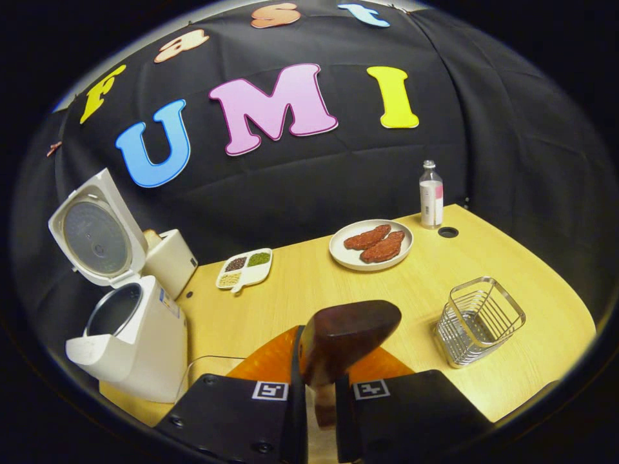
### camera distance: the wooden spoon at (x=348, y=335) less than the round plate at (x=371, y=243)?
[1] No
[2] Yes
[2]

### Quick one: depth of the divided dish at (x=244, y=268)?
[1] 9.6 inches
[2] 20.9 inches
[2]

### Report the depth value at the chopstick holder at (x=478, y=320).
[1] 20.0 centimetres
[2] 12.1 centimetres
[1]

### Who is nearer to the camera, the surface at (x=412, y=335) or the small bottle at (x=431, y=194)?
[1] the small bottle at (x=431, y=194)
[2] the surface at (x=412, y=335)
[2]

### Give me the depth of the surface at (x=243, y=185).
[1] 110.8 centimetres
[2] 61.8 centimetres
[2]

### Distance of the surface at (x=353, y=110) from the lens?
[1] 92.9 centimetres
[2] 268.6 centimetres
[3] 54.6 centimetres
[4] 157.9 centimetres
[3]

